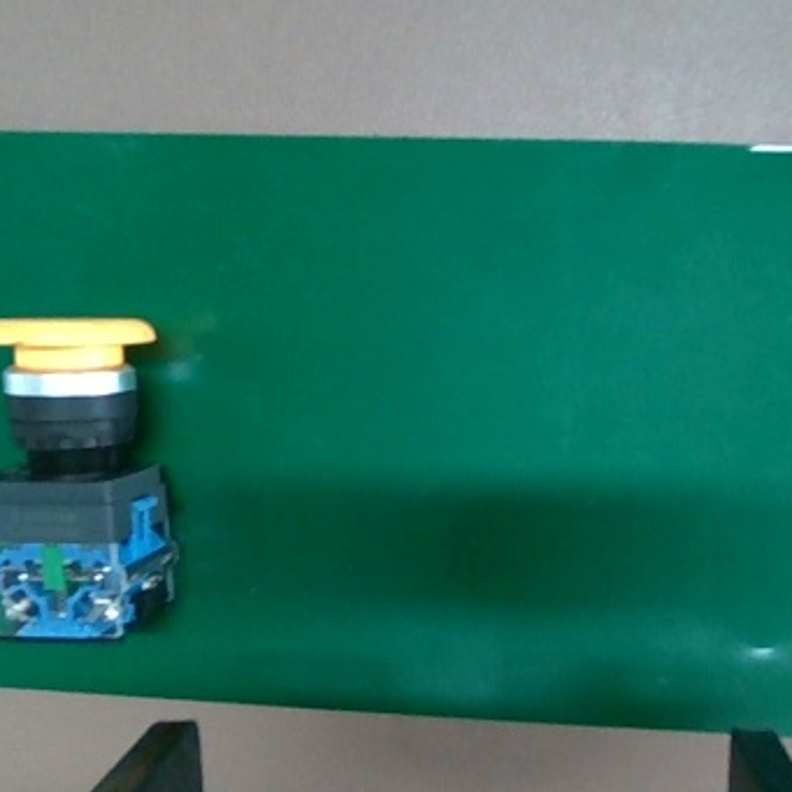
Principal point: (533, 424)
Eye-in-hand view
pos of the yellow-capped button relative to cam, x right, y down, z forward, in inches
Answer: (-4.6, -0.7, 8.4)
